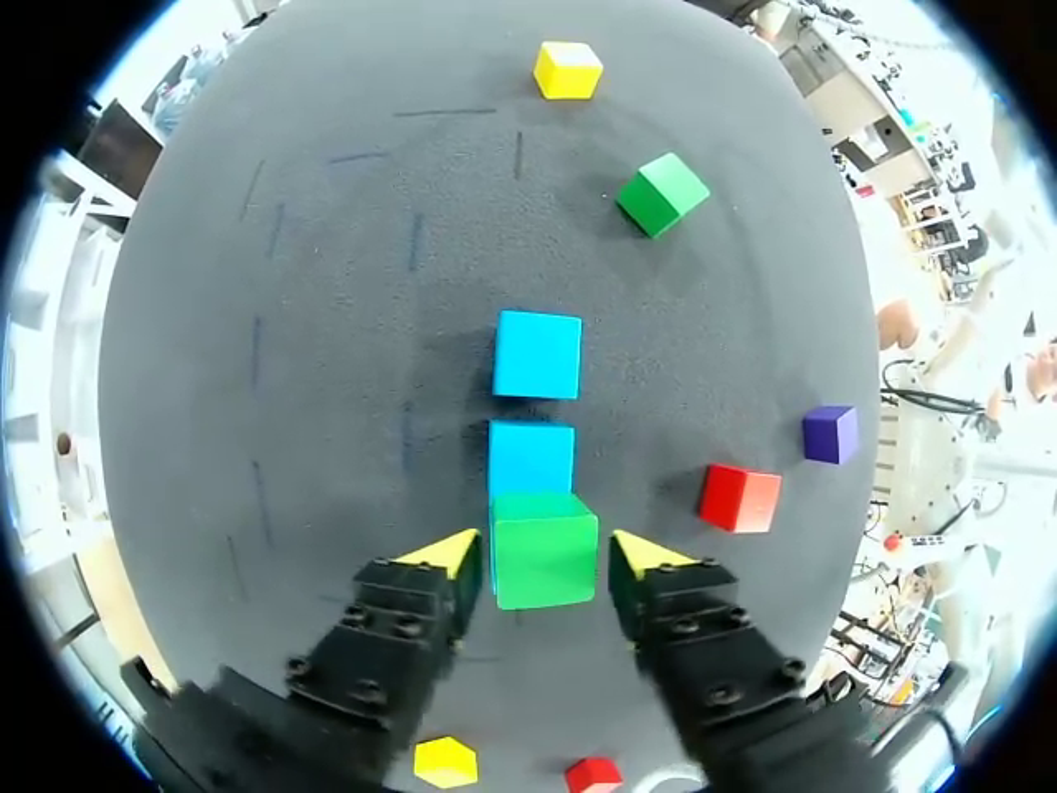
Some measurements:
Shove the green cube at [666, 189] away from the purple cube at [831, 428]: does it go right or left in this picture?
Left
If a caption for this image read 'the green cube at [666, 189] is on the left, the purple cube at [831, 428] is on the right', would the caption contain an error?
No
Starting a slow downward pan at the top of the picture, which would a viewer see before the other: the purple cube at [831, 428] or the green cube at [666, 189]?
The green cube
